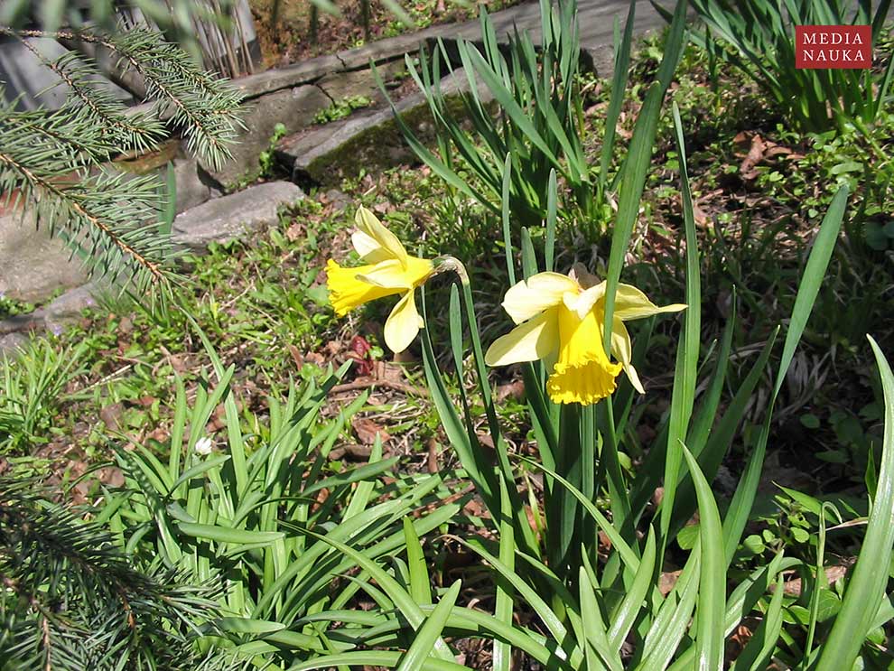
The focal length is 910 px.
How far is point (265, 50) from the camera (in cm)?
219.9
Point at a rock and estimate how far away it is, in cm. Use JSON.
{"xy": [365, 137], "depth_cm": 172.5}
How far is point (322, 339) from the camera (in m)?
1.315
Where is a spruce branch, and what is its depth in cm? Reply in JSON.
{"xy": [172, 88], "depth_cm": 65.9}
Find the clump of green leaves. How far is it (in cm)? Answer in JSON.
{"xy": [341, 108], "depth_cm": 197.3}
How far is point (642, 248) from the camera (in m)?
1.217
